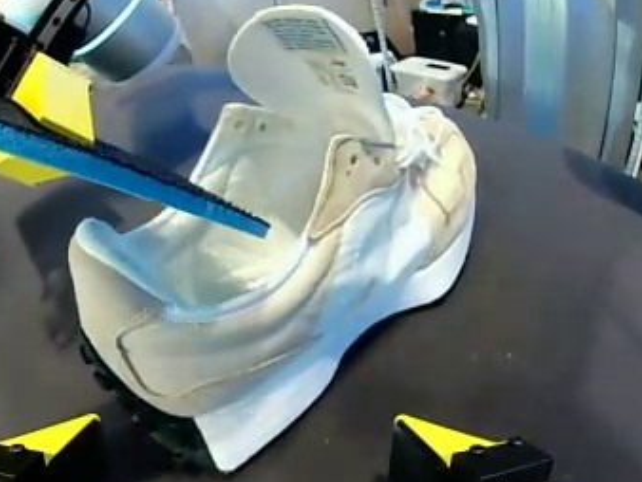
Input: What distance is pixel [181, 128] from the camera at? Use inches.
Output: Depth: 20.2 inches.
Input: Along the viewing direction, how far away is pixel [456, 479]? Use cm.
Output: Depth: 7.1 centimetres.
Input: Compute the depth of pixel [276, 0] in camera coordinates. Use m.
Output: Its depth is about 2.195 metres.
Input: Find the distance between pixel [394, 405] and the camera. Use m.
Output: Roughly 0.189 metres from the viewpoint.
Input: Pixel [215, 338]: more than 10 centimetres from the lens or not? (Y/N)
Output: Y
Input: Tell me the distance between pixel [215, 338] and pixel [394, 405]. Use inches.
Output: I get 4.2 inches.
